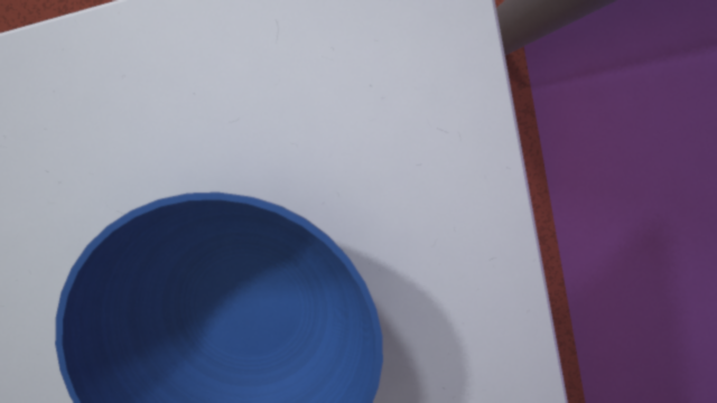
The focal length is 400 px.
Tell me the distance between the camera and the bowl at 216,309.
0.213 m

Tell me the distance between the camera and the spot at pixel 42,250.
0.211 m

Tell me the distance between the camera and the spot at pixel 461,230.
0.209 m

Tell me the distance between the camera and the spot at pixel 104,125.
0.200 m

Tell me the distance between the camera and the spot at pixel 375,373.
0.172 m

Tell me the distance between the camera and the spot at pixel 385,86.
0.196 m

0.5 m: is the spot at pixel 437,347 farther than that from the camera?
no

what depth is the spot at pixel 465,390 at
0.226 m

